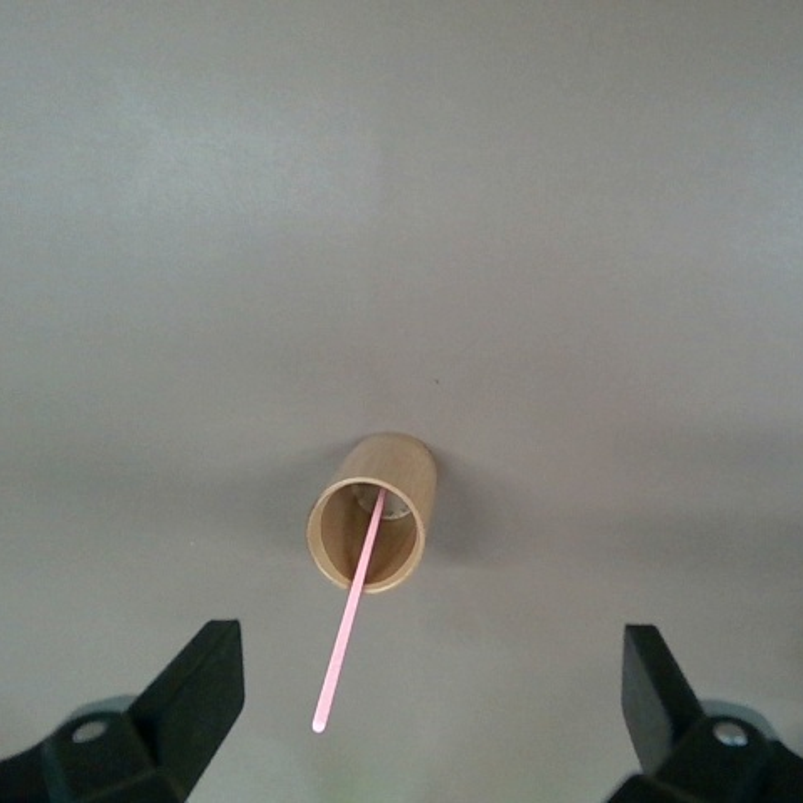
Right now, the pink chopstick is twenty-five centimetres from the gripper tips.
